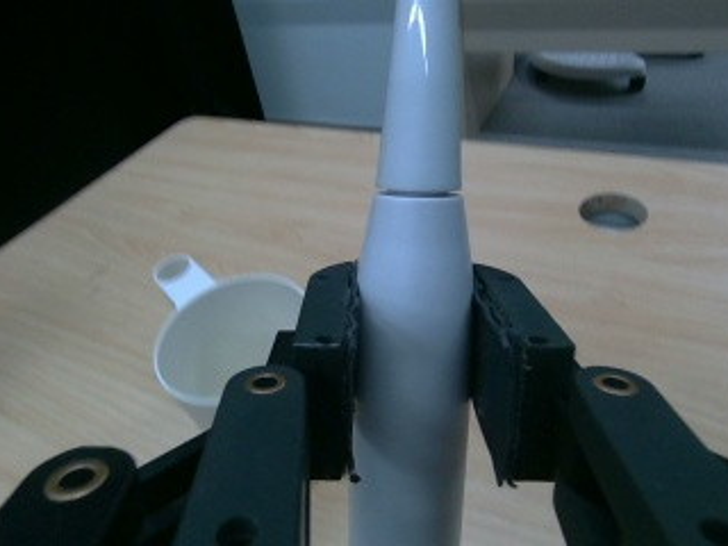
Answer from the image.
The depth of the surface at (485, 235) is 0.392 meters.
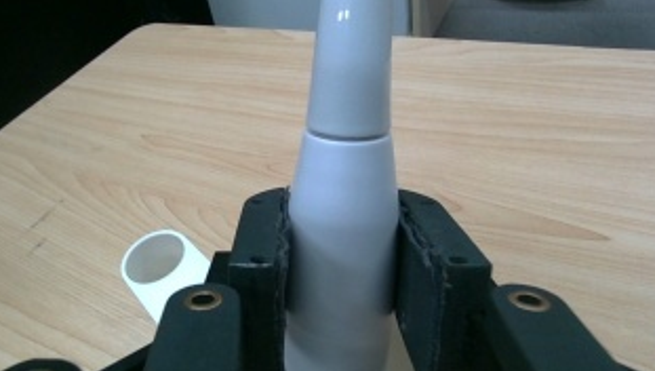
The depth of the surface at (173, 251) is 0.139 meters.
